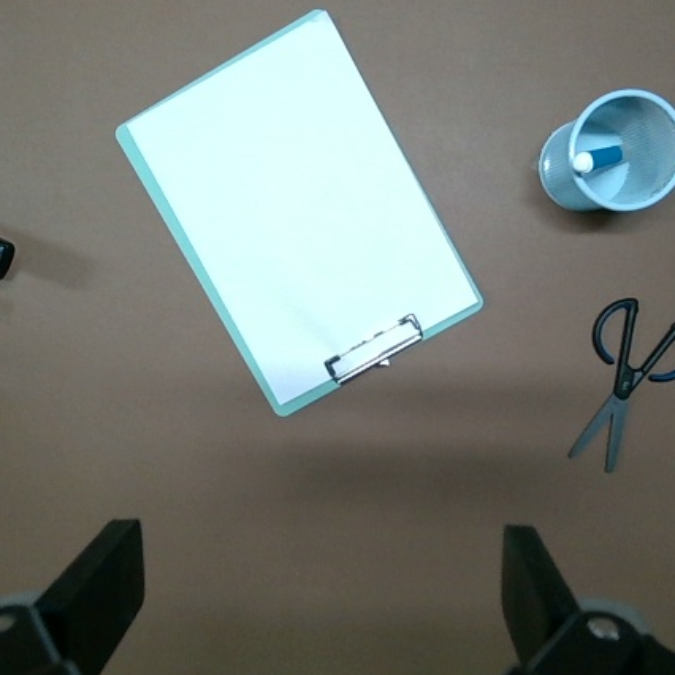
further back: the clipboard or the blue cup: clipboard
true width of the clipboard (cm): 22.0
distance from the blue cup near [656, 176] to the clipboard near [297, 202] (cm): 30.5
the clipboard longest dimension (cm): 31.0
